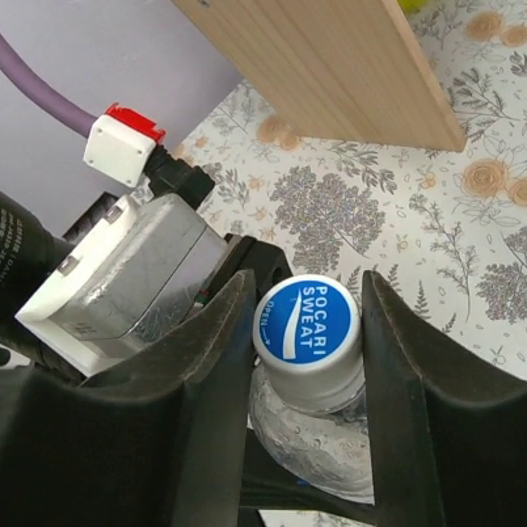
Prompt: If things can only be pushed leftward in the camera's view, which of the small red cap @ column 123, row 114 or the bottle @ column 307, row 388 should be pushed to widen the gap between them?
Response: the small red cap

Prompt: For an observer opposite the camera and looking at it, does the small red cap @ column 123, row 114 appear to the left of the bottle @ column 307, row 388?
Response: no

